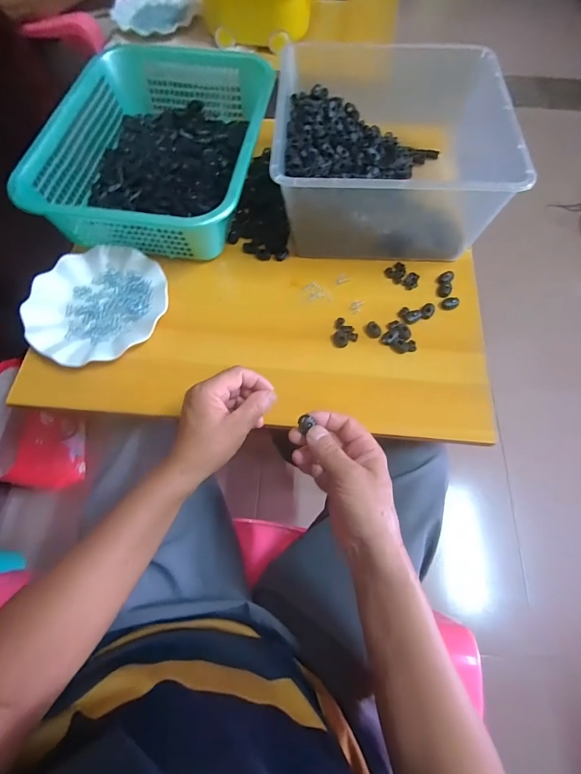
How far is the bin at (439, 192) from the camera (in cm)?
55.4
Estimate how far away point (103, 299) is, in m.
0.505
